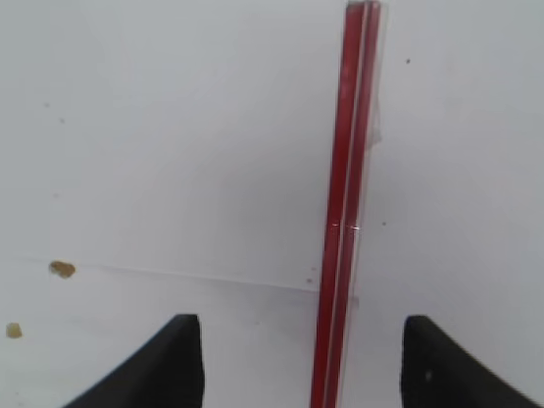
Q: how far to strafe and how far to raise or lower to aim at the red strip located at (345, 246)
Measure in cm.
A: Right: 1.5 centimeters, then up: 0.3 centimeters.
